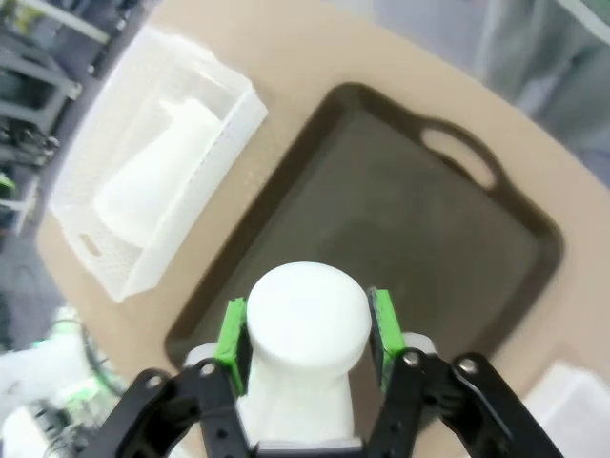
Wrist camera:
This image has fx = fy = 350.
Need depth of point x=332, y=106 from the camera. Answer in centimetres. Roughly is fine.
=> 34 cm
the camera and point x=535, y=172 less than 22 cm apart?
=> no
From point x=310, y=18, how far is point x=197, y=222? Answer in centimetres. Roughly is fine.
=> 29 cm
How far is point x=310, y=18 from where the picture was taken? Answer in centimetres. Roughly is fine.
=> 37 cm
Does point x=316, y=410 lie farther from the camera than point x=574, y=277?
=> no
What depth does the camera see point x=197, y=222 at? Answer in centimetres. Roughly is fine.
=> 41 cm
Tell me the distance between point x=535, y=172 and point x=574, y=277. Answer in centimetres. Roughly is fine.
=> 12 cm
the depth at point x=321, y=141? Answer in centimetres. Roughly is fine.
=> 36 cm
